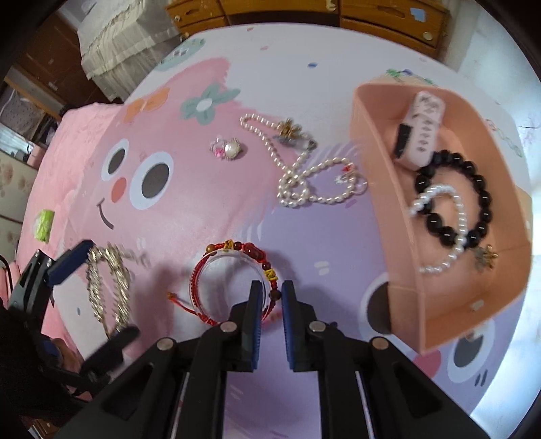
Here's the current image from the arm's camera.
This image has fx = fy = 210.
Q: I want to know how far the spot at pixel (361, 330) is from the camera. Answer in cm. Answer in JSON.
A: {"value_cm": 12.4}
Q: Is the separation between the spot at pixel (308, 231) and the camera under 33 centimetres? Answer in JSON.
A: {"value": true}
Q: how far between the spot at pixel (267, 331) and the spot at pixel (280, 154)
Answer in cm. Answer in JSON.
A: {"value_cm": 13.9}
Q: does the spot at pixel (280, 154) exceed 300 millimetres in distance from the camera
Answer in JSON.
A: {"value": false}
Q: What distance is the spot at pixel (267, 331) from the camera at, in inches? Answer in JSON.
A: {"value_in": 5.4}
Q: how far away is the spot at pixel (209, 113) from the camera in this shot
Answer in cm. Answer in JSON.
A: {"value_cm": 19.3}
